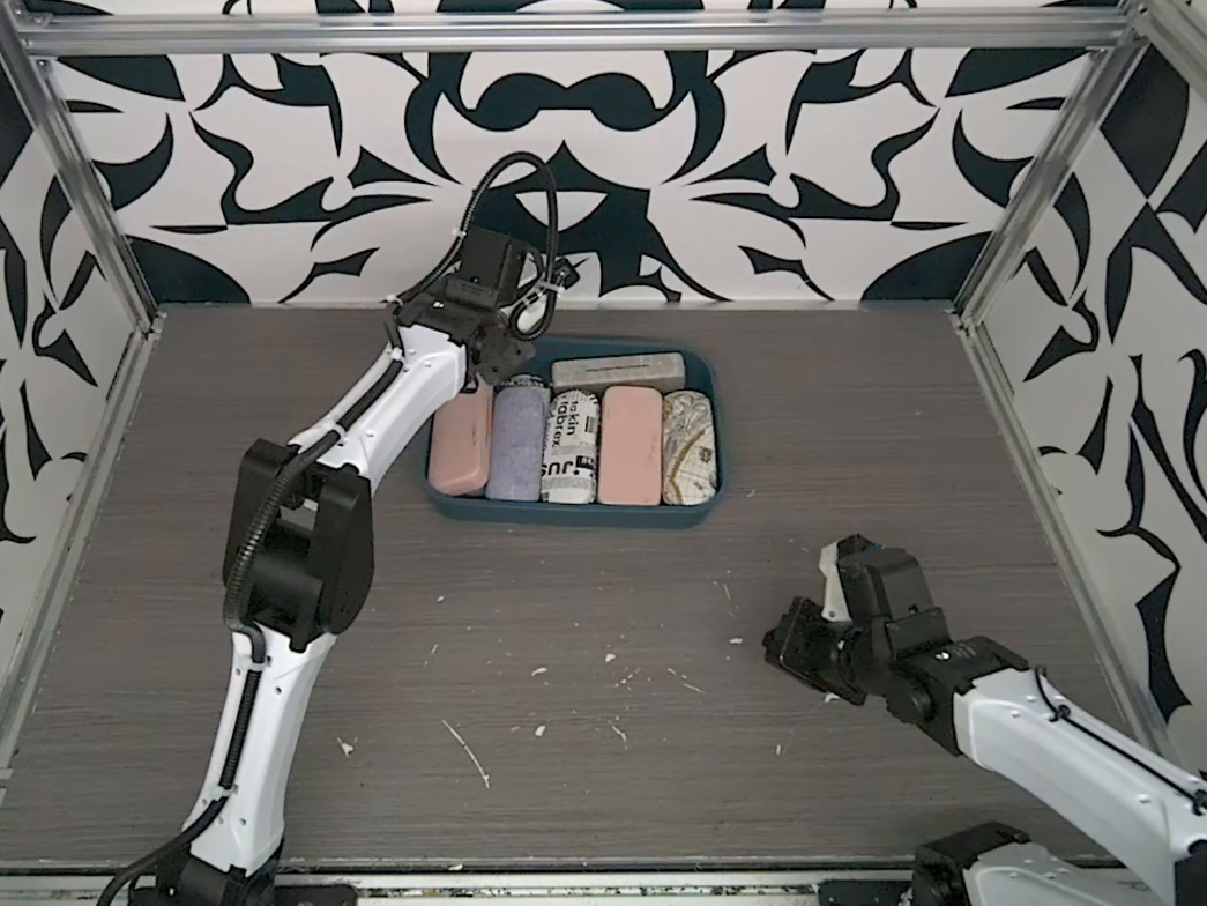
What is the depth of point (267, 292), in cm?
126.1
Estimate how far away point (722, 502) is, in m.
0.983
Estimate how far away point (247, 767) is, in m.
0.635
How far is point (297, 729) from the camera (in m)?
0.667
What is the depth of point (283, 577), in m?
0.608
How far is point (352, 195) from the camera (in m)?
1.133
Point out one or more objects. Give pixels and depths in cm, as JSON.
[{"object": "grey felt flat glasses case", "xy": [667, 369], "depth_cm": 105.2}, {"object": "map print glasses case", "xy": [690, 458], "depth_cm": 99.0}, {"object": "text print glasses case", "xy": [568, 460], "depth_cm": 98.8}]
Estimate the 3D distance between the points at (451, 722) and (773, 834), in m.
0.321
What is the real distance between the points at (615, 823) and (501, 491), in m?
0.350
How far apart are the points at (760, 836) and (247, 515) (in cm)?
56.3
